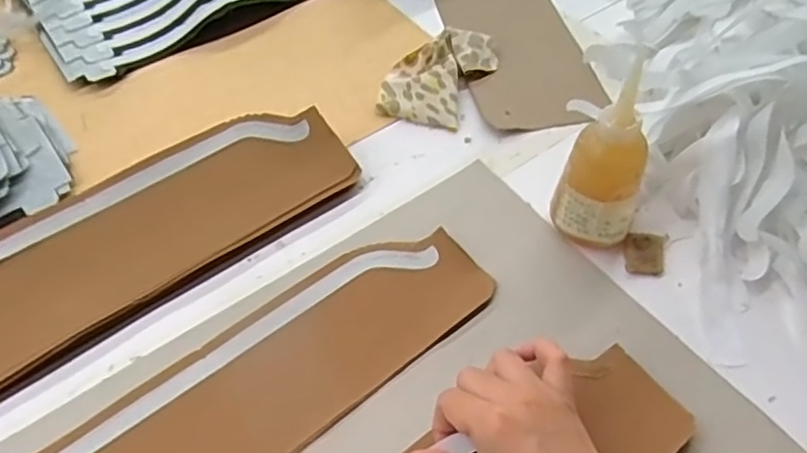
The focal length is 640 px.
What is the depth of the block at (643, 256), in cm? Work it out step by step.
Edges: (643, 233), (643, 274)
True span ~ 3.3 cm
Span in the image = 274 - 233 = 41 px
Distance = focal length * true span / span in the image = 640 * 3.3 / 41 = 51.5 cm
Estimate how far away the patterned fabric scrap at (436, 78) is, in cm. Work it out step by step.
Edges: (471, 30), (410, 121)
True span ~ 11.0 cm
Span in the image = sqrt((471 - 410)**2 + (121 - 30)**2) = 110 px
Distance = focal length * true span / span in the image = 640 * 11.0 / 110 = 64.0 cm
